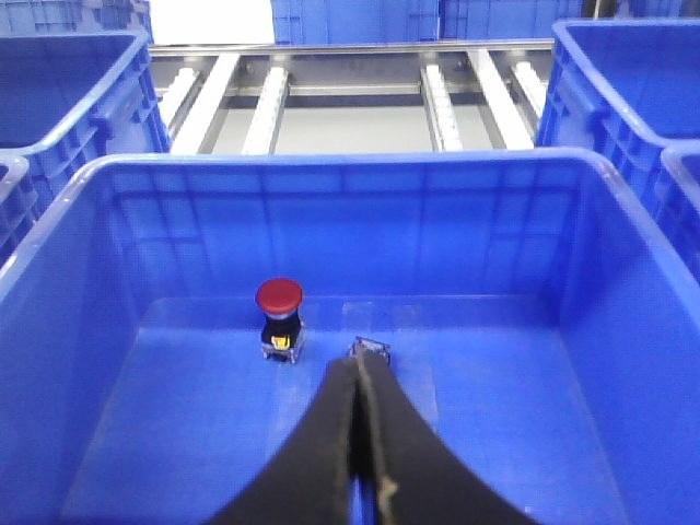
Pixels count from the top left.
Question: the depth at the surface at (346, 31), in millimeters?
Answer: 1257 mm

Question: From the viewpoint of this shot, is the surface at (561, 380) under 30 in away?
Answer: Yes

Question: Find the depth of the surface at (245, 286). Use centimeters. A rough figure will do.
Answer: 52 cm

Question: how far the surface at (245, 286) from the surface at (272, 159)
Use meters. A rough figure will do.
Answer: 0.14 m

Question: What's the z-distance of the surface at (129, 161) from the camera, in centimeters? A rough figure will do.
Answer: 44 cm

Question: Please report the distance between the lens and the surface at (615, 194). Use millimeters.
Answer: 391 mm

